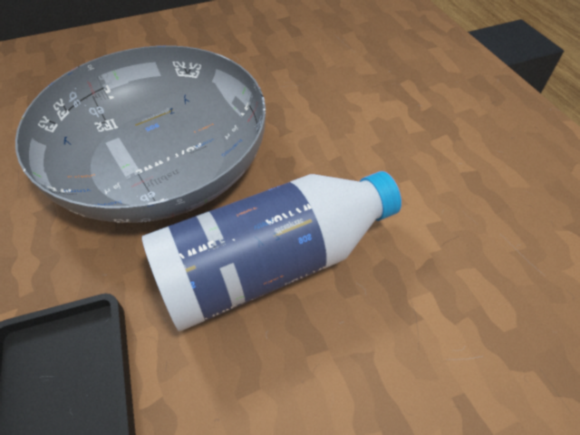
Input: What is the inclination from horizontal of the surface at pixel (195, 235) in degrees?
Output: 5 deg
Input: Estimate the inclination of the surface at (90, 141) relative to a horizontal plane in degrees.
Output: 26 deg
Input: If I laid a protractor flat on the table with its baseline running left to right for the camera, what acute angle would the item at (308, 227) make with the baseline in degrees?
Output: 26 deg
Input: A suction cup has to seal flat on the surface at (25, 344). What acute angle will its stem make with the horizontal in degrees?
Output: 90 deg
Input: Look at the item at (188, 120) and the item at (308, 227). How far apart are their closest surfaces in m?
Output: 0.016 meters
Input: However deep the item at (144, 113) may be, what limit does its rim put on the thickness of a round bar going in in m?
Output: 0.172 meters
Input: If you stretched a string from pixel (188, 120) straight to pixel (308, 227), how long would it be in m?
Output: 0.185 meters
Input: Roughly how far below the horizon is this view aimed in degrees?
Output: 53 deg
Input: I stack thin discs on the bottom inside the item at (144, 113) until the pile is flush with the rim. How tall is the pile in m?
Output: 0.042 meters
